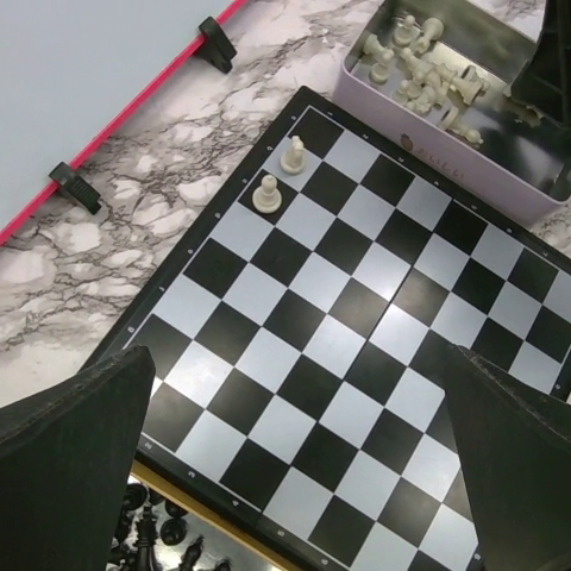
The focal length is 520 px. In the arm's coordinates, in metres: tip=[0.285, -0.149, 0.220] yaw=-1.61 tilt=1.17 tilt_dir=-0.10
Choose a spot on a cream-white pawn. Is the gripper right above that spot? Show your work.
Cream-white pawn: pixel (265, 195)
Where the gripper would land: (267, 407)
Error right in the picture ~ -0.005 m
Error up in the picture ~ 0.138 m
Picture right, in the arm's axes = (cos(yaw), sin(yaw)) = (cos(-1.61), sin(-1.61)) = (-0.039, -0.999)
Picture up, in the arm's axes = (-sin(yaw), cos(yaw)) = (0.999, -0.039)
Move = error right * picture right + error up * picture up = -0.005 * (-0.039, -0.999) + 0.138 * (0.999, -0.039) = (0.138, 0.000) m
New position = tip + move = (0.285, -0.149) + (0.138, 0.000) = (0.423, -0.149) m
Length of the move = sqrt(0.138**2 + 0.000**2) = 0.138 m
Lined up (within 0.02 m)? 0.138 >= 0.02, so no
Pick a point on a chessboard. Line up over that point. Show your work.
Chessboard: pixel (300, 312)
Where the gripper would land: (267, 407)
Error right in the picture ~ 0.021 m
Error up in the picture ~ 0.063 m
Picture right, in the arm's axes = (cos(yaw), sin(yaw)) = (cos(-1.61), sin(-1.61)) = (-0.039, -0.999)
Picture up, in the arm's axes = (-sin(yaw), cos(yaw)) = (0.999, -0.039)
Move = error right * picture right + error up * picture up = 0.021 * (-0.039, -0.999) + 0.063 * (0.999, -0.039) = (0.062, -0.023) m
New position = tip + move = (0.285, -0.149) + (0.062, -0.023) = (0.347, -0.172) m
Length of the move = sqrt(0.062**2 + (-0.023)**2) = 0.066 m
Lined up before moving (within 0.02 m)? 0.066 >= 0.02, so no
